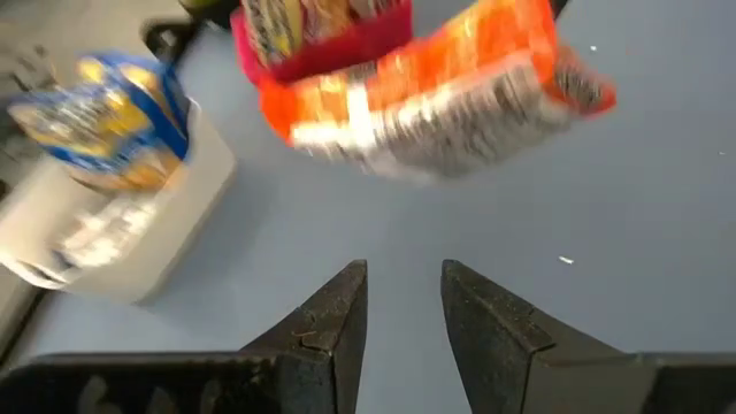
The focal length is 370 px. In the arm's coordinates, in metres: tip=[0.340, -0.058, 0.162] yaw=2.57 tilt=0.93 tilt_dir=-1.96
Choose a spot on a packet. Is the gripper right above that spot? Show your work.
Packet: pixel (106, 124)
Where the gripper would land: (449, 369)
Offset right in the image ≈ -0.241 m
Offset up in the image ≈ 0.172 m
Image right, in the arm's axes = (cos(yaw), sin(yaw)) = (cos(2.57), sin(2.57)) = (-0.841, 0.541)
Image up, in the arm's axes = (-sin(yaw), cos(yaw)) = (-0.541, -0.841)
Move = offset right × image right + offset up × image up = -0.241 × (-0.841, 0.541) + 0.172 × (-0.541, -0.841) = (0.110, -0.275) m
Goal = tip + move = (0.340, -0.058) + (0.110, -0.275) = (0.450, -0.333) m
Length of the move = √(0.110² + (-0.275)²) = 0.296 m
Lined up (within 0.02 m)? 0.296 ≥ 0.02, so no
